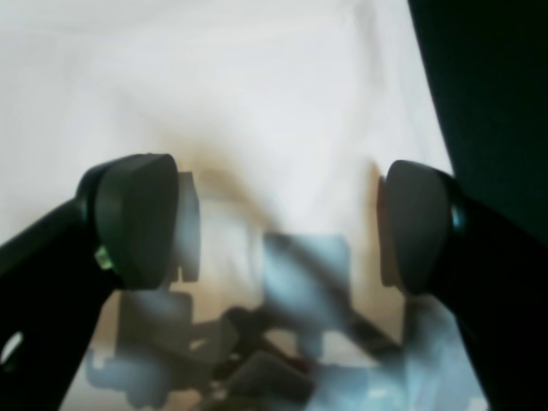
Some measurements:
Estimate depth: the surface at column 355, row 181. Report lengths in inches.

5.5 in.

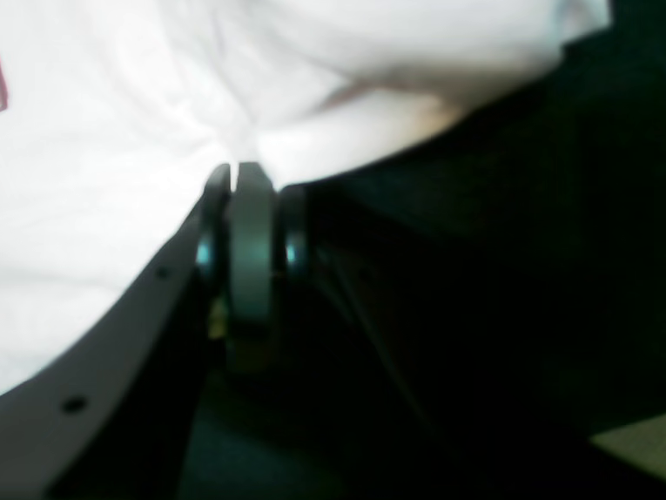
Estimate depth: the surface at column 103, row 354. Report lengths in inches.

2.3 in.

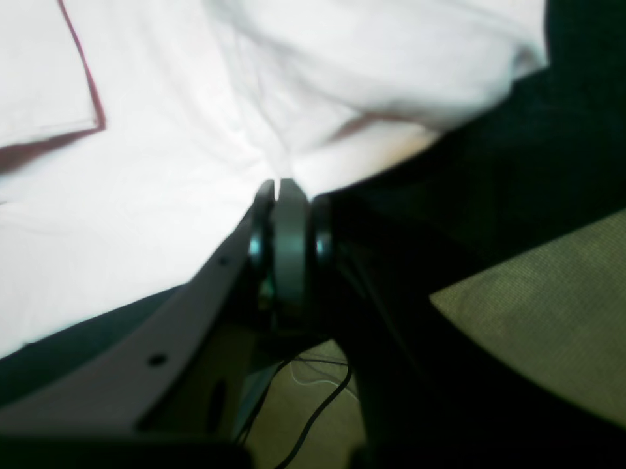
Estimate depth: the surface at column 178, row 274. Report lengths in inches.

5.4 in.

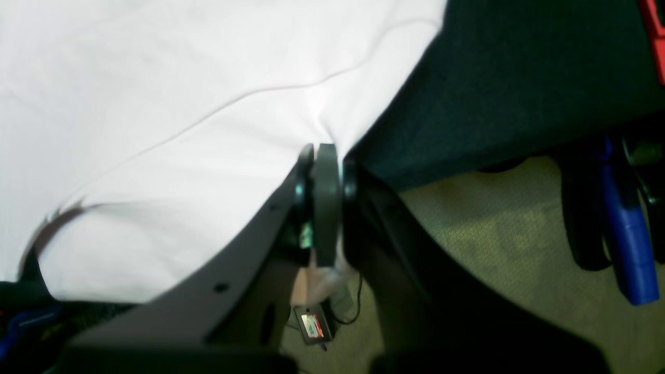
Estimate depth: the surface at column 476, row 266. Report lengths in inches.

32.0 in.

